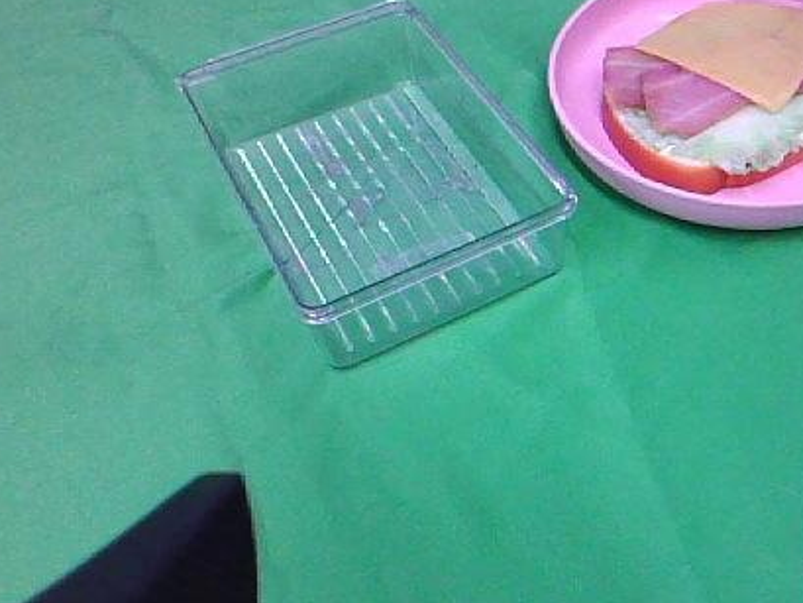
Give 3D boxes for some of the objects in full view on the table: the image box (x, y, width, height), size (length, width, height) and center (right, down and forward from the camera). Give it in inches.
- clear plastic container: [179, 0, 398, 367]; [7.5, 5.2, 1.9]; [-0.5, -2.6, 19.3] in

